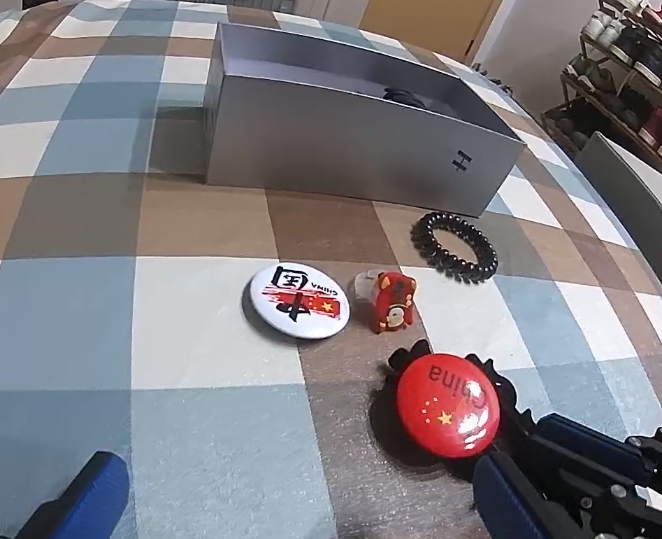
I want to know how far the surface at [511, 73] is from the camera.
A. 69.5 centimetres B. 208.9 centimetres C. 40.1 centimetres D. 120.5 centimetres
B. 208.9 centimetres
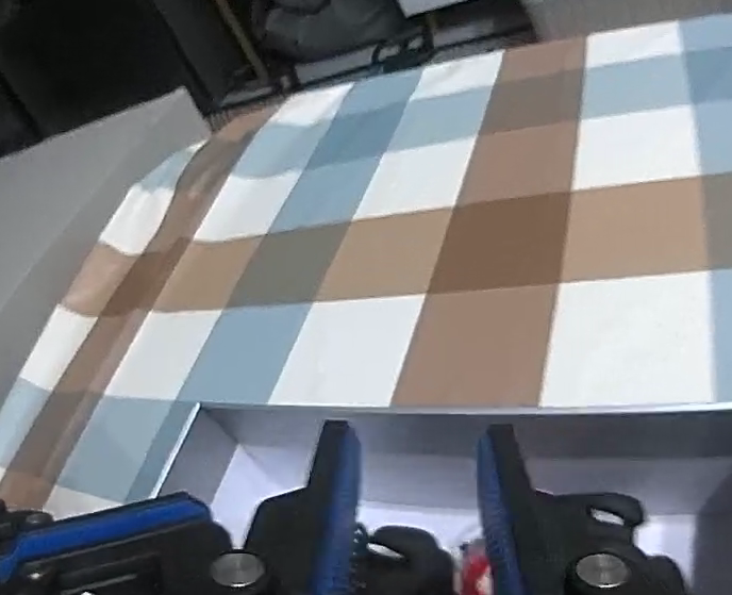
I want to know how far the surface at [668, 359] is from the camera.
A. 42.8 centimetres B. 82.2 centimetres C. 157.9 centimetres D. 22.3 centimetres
D. 22.3 centimetres
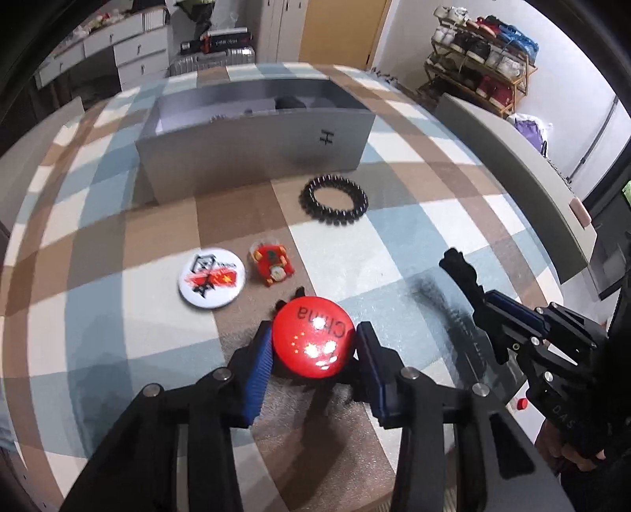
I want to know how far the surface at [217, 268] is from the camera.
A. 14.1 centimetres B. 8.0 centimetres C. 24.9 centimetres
A. 14.1 centimetres
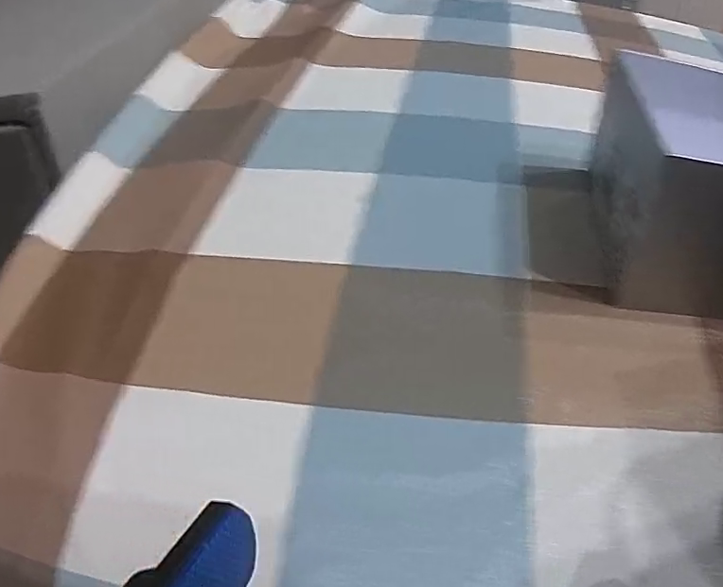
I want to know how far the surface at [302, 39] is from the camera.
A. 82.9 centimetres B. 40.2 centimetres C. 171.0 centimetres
B. 40.2 centimetres
